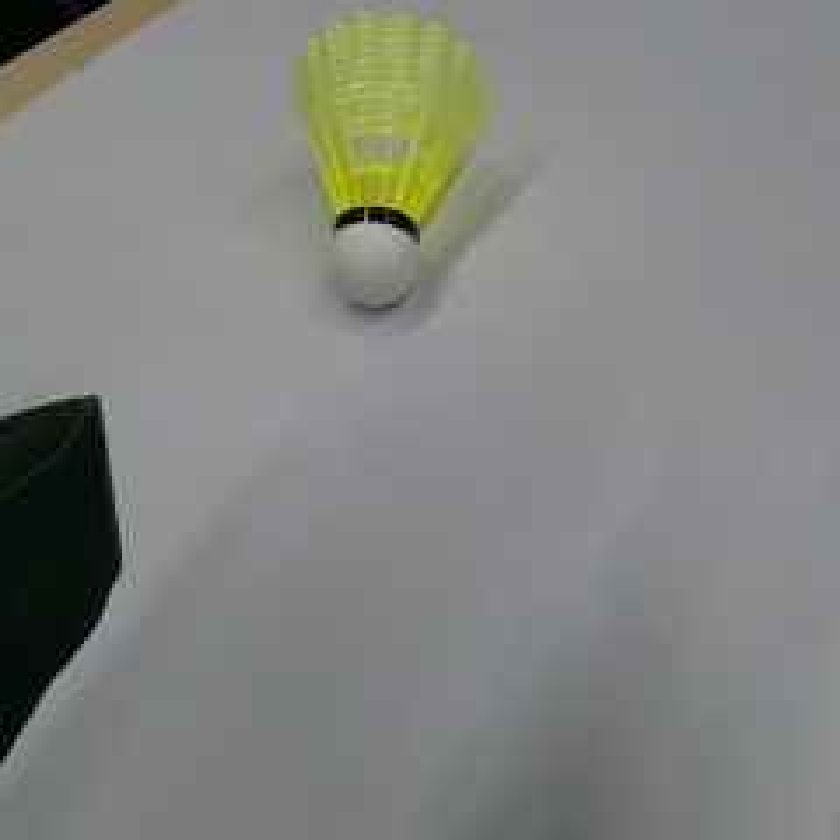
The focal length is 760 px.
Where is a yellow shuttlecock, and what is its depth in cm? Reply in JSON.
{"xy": [390, 78], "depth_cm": 22.7}
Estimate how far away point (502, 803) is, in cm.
14.8
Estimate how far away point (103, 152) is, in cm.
30.5
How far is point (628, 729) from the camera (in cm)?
15.4
